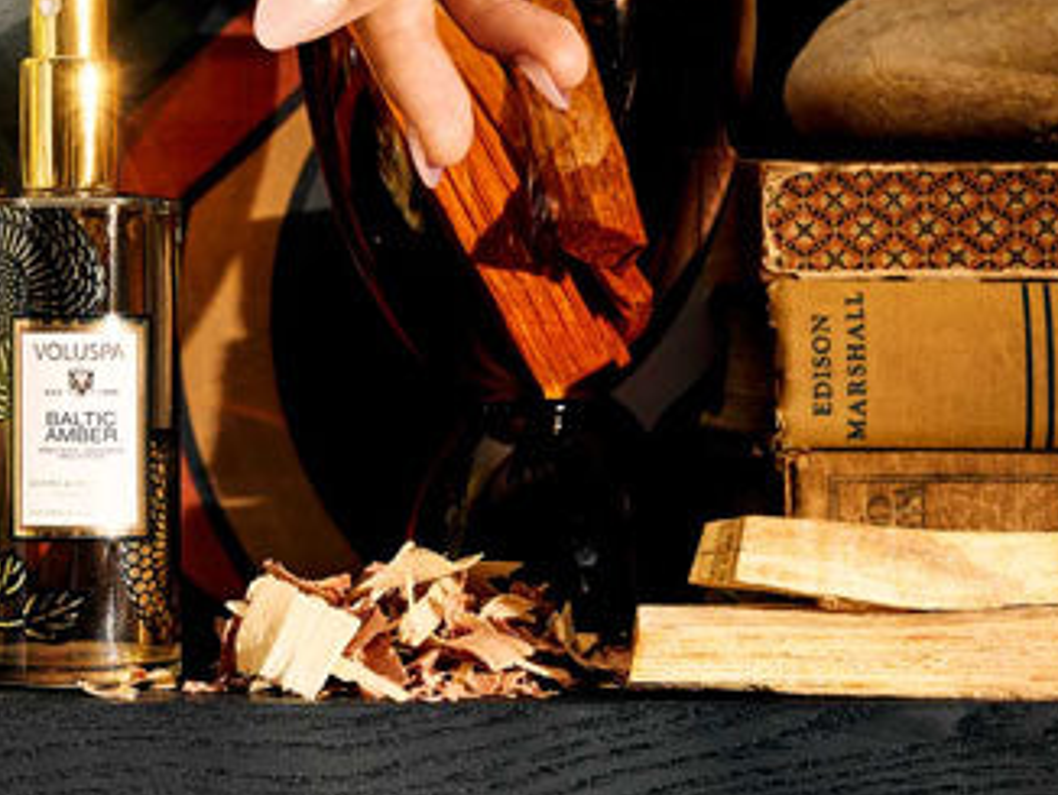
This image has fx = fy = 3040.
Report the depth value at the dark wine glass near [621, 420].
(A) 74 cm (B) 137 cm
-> A
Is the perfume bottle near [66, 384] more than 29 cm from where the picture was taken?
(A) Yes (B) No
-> A
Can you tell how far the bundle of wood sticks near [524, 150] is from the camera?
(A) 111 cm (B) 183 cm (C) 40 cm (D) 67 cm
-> D
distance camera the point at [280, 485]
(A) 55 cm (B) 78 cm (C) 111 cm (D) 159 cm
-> B
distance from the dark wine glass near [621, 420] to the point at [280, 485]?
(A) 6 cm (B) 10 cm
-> B
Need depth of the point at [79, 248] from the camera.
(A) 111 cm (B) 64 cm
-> B
